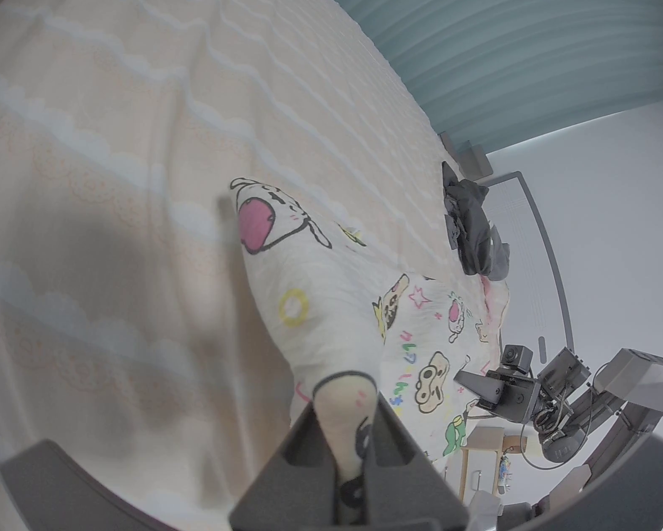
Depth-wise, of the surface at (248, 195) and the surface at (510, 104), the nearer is the surface at (248, 195).
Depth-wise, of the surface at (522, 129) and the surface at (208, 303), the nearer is the surface at (208, 303).
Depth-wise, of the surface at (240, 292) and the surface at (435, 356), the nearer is the surface at (240, 292).
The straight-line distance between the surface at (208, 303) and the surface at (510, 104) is 1.981 m.
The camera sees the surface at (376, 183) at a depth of 0.289 m.
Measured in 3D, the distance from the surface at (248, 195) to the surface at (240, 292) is 0.057 m.
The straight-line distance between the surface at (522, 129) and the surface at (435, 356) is 2.107 m.
